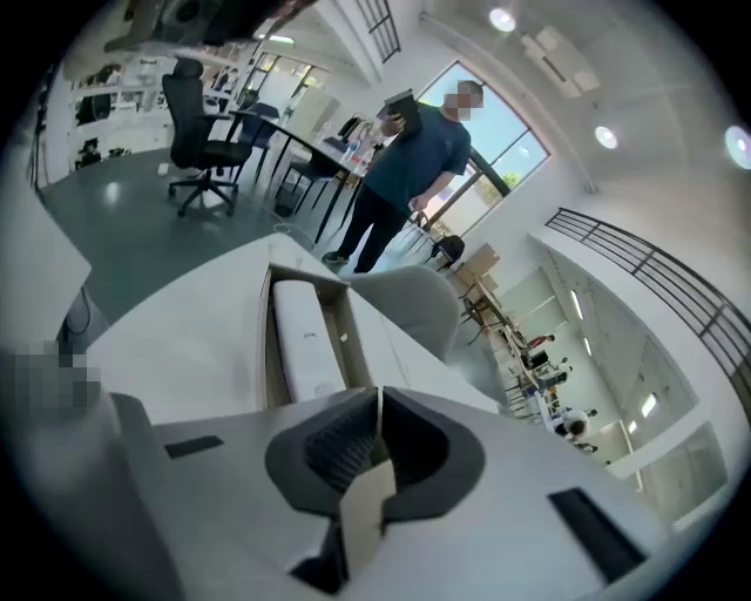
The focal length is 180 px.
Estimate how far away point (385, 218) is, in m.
1.19
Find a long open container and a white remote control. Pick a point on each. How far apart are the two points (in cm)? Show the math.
Long open container: pixel (347, 330), depth: about 20.7 cm
White remote control: pixel (303, 339), depth: about 14.3 cm
Gap in the image plane: about 2.7 cm
Depth gap = 20.7 - 14.3 = 6.4 cm
Distance = sqrt(gap in the image plane^2 + depth gap^2) = sqrt(2.7^2 + 6.4^2) = 6.9 cm
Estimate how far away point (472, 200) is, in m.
3.81
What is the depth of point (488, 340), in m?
3.51
